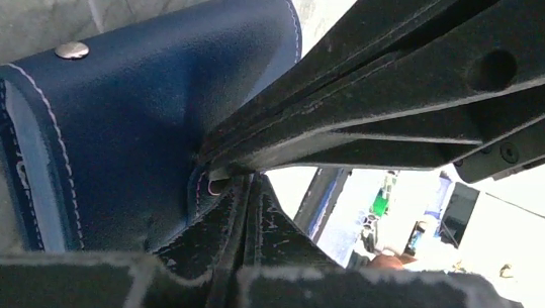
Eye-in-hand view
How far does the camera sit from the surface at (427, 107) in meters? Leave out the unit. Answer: 0.095
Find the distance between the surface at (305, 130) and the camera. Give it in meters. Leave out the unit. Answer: 0.110
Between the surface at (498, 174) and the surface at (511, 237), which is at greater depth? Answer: surface at (511, 237)
